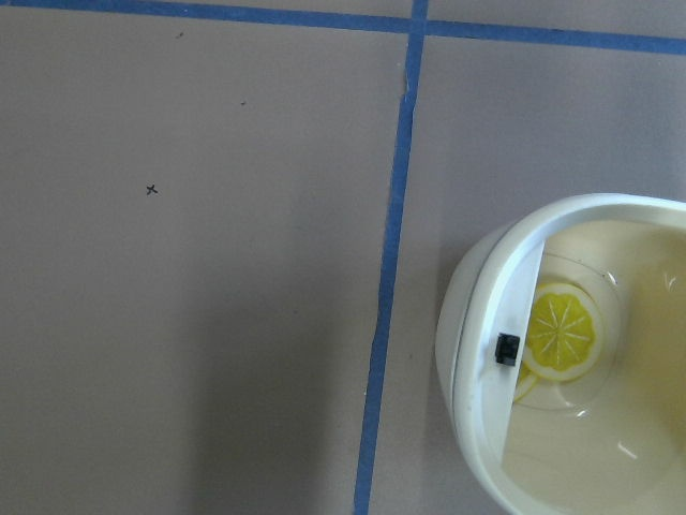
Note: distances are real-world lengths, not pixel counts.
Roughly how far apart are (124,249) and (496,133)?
261 millimetres

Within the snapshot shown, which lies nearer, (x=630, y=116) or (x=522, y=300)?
(x=522, y=300)

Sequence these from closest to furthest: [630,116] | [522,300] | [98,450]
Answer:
[522,300] < [630,116] < [98,450]

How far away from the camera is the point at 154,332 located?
0.338 metres

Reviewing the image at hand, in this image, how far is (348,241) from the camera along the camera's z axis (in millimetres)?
328

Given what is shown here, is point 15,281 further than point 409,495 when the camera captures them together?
Yes

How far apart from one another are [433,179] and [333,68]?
0.100 m

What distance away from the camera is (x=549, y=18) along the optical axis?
0.320m

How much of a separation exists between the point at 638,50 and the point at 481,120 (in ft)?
0.354

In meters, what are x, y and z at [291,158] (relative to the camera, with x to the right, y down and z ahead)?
(-0.036, -0.065, 0.332)

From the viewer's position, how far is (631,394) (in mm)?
302

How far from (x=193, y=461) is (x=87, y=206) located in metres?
0.189

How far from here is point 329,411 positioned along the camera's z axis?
32.8cm

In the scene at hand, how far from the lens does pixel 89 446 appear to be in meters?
0.341

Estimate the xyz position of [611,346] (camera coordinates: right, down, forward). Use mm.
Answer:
(169, 57, 313)

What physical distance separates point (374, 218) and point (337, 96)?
85 mm

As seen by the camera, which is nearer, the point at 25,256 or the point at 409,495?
the point at 409,495

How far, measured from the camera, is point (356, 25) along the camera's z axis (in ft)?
1.078

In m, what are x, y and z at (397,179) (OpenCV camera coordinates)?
(0.035, -0.050, 0.326)

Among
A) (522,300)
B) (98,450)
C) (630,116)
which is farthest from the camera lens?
(98,450)

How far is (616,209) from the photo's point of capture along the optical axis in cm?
18.6

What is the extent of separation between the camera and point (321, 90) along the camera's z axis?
330mm

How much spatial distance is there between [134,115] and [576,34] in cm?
29.7
